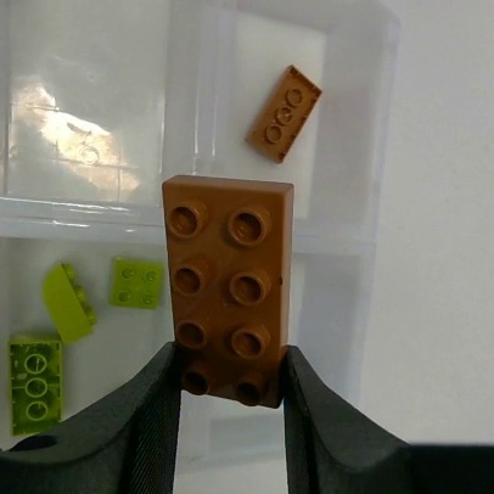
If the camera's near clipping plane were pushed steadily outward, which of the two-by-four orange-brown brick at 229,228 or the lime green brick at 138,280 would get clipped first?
the two-by-four orange-brown brick
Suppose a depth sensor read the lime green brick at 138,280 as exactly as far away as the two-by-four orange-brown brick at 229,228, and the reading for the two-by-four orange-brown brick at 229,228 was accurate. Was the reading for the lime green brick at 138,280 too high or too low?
too low
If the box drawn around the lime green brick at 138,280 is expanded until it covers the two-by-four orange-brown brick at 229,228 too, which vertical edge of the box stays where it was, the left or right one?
left
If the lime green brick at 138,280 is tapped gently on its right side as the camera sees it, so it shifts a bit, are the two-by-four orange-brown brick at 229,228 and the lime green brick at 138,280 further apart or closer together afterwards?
further apart
